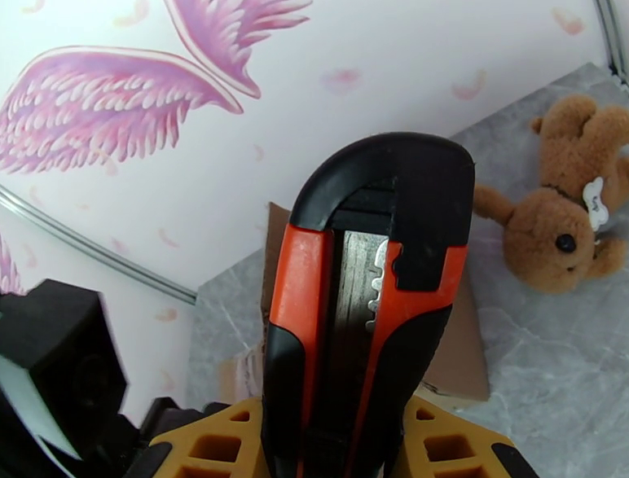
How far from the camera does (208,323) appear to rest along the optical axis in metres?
0.824

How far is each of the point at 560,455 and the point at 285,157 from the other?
0.608m

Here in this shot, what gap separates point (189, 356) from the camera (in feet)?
2.920

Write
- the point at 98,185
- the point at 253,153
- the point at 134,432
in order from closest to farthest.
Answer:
the point at 134,432, the point at 253,153, the point at 98,185

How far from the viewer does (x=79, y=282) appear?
0.729 meters

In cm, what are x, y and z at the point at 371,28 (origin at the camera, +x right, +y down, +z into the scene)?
(7.6, -29.3, 40.5)

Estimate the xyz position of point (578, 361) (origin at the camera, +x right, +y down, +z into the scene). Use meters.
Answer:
(0.285, 0.133, 0.266)

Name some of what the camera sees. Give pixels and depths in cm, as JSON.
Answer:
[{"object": "bear", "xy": [563, 226], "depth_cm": 25.0}, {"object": "orange knife", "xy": [363, 296], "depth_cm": 7.2}]

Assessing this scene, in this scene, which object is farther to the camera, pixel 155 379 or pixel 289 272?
pixel 155 379

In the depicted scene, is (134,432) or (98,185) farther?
(98,185)

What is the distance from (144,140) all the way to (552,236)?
632 millimetres

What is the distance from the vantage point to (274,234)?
0.368m

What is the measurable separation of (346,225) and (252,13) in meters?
0.454

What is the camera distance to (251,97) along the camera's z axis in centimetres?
49.9

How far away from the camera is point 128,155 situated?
0.577 metres

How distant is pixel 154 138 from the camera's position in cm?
55.1

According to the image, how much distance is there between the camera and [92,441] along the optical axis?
75mm

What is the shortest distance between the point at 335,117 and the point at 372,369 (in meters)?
0.510
